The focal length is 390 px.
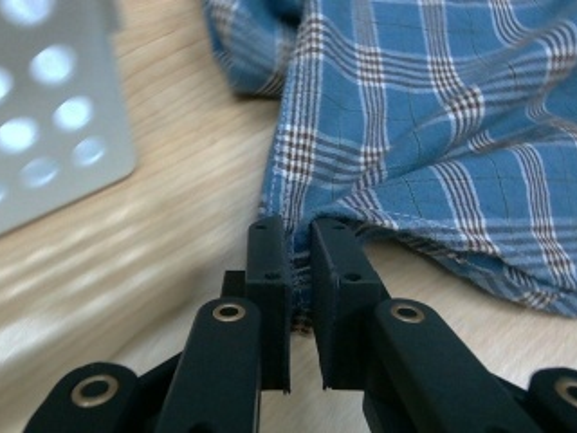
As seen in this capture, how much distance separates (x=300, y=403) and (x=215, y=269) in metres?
0.048

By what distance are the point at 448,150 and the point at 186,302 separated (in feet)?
0.358

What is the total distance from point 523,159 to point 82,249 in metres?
0.155

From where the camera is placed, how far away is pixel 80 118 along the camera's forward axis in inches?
4.10

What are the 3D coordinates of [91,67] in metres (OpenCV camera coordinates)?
(-0.050, -0.038, 0.095)

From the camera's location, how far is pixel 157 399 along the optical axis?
0.063m

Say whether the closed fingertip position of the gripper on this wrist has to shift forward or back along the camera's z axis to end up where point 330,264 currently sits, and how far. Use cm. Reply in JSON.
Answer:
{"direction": "back", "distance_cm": 3.2}

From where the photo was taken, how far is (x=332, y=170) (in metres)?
0.126

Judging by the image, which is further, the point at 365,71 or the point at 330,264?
the point at 365,71

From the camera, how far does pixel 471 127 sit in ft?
0.498

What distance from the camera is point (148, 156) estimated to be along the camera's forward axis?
0.479ft

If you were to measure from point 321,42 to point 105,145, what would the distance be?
81 mm

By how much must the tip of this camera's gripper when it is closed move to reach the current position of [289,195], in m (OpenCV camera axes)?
(0.000, -0.014, 0.004)

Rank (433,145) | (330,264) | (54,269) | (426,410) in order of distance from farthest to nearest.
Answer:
1. (433,145)
2. (54,269)
3. (330,264)
4. (426,410)

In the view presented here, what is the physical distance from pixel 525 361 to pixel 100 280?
12.5 centimetres

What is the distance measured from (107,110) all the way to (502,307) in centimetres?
13.2

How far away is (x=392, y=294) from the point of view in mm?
121

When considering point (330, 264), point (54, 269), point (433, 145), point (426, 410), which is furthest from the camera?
point (433, 145)

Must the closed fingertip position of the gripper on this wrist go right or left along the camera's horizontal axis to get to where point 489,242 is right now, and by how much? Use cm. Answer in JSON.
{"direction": "right", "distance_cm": 5.9}

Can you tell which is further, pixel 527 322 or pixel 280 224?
pixel 527 322

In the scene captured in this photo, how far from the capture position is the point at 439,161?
0.147 meters

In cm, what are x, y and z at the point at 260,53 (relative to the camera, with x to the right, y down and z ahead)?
(-1.1, -6.5, 15.4)

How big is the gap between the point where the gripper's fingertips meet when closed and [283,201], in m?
0.012

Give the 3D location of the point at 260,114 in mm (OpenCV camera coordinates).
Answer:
(-12, -43, 166)

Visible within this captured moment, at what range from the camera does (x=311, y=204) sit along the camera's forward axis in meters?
0.122

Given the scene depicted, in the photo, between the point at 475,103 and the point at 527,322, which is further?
the point at 475,103

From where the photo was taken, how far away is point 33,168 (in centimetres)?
10.6
